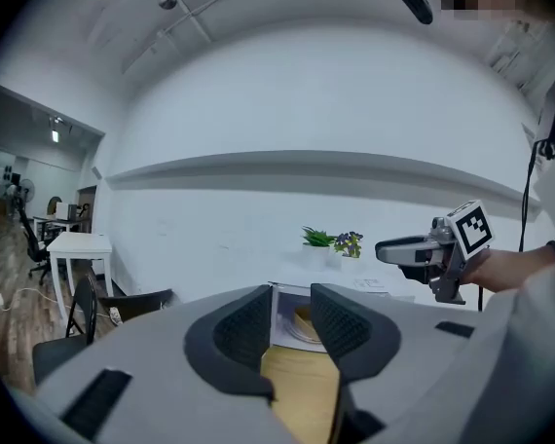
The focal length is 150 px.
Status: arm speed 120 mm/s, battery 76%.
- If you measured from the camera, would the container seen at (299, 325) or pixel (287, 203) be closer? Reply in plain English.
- The container seen at (299, 325) is nearer the lens.
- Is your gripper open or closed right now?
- My gripper looks partly open, with a gap between its two dark fingers.
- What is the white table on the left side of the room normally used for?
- It is normally used for putting things on or working at.
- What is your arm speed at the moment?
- My arm speed is 120 mm/s.
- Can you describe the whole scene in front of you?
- I see a bright room with a large white wall, with two small potted plants in front of it. A hand on the right holds a gripper-like device with a black and white square marker. On the left there are a white table and dark chairs on a wooden floor.
